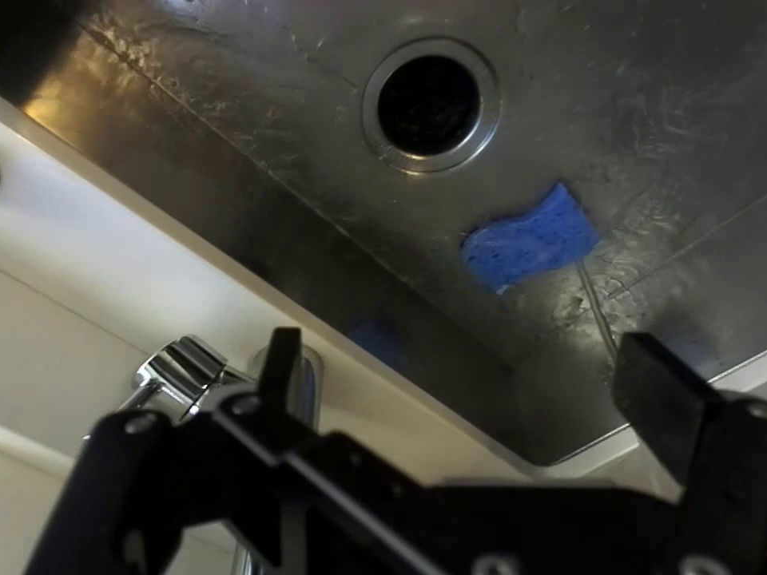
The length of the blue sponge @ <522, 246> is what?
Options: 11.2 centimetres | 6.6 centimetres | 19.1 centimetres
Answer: 11.2 centimetres
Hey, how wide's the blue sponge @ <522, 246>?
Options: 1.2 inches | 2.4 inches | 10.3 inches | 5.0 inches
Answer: 2.4 inches
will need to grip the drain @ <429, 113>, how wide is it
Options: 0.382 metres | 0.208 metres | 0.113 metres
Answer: 0.113 metres
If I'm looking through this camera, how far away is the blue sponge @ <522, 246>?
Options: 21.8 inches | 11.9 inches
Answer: 21.8 inches
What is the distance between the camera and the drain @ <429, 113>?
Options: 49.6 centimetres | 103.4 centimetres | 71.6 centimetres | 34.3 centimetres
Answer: 49.6 centimetres
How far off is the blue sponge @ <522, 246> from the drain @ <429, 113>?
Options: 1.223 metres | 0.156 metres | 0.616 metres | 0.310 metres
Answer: 0.156 metres
